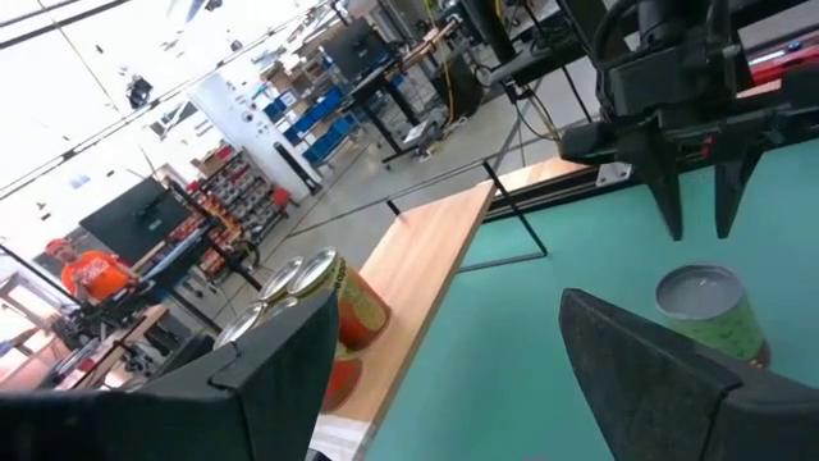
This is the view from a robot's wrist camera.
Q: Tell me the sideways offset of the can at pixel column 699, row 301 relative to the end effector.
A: 21.9 cm right
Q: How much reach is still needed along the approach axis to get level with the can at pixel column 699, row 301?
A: 19.6 cm
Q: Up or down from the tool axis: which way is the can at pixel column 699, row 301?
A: down
